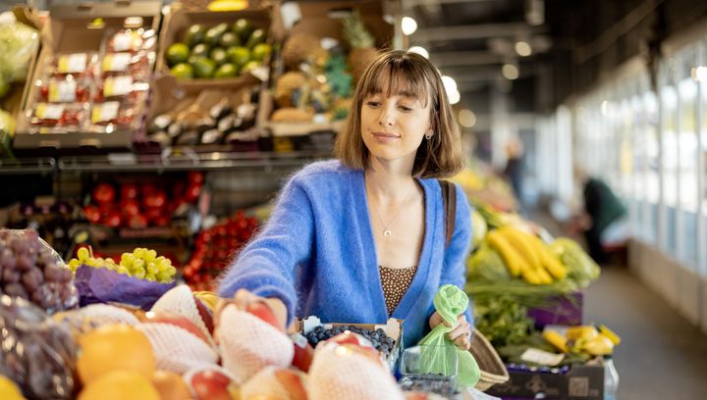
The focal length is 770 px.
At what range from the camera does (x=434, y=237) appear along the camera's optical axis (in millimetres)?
2408

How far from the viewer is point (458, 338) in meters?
2.32

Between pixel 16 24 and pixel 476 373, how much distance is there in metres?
3.44

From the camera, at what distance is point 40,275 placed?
4.83 ft

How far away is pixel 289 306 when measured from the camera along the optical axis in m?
1.59

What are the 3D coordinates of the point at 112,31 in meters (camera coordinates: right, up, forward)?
(-1.42, 0.99, 4.56)

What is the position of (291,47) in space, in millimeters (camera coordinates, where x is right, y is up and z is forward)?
(-352, 862, 4367)

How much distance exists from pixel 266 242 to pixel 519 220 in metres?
4.99

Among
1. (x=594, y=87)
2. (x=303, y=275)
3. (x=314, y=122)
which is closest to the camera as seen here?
(x=303, y=275)

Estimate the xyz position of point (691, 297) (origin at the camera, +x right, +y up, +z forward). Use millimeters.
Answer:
(3327, -961, 7605)

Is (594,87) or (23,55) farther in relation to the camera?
(594,87)

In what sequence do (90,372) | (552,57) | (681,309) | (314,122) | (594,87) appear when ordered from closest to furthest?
(90,372)
(314,122)
(681,309)
(594,87)
(552,57)

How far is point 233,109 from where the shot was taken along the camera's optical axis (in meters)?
4.31

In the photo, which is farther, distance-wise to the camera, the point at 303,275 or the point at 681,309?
the point at 681,309

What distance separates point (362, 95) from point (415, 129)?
0.63 feet

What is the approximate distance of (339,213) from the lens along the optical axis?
229cm

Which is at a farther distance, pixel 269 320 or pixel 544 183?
pixel 544 183

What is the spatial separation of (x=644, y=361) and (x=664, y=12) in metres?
4.62

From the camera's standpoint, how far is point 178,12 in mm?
4641

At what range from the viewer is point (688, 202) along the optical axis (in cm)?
819

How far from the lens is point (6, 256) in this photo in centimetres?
145

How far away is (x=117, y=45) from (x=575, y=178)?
1017cm

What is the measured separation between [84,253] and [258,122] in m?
2.03
